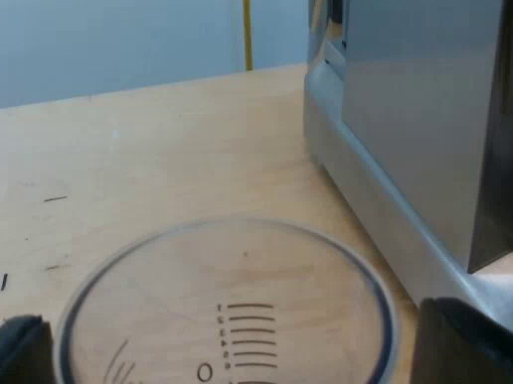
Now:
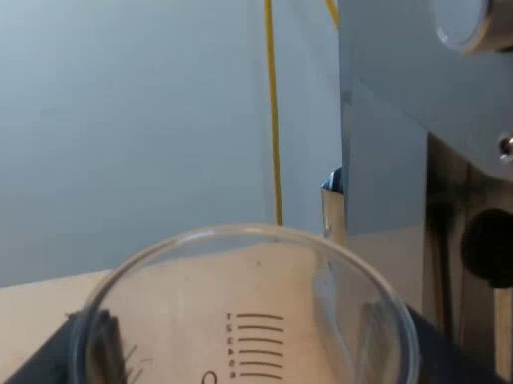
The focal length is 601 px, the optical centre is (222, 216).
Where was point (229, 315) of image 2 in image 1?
moved
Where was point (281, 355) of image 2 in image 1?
moved
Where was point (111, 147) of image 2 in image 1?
[56, 2]
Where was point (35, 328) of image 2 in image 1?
out of view
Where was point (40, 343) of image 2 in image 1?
out of view
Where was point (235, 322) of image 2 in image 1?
moved
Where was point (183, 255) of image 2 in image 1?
moved
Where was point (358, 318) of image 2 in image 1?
moved
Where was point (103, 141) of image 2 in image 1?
out of view
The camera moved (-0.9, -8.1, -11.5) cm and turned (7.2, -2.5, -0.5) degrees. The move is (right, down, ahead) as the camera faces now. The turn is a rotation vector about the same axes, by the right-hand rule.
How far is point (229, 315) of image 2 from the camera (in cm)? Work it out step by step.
Same point in image 1: it moved, so can't triangulate
Estimated depth ~ 12.7 cm
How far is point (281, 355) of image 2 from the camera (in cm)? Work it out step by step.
Same point in image 1: it moved, so can't triangulate
Estimated depth ~ 13.1 cm
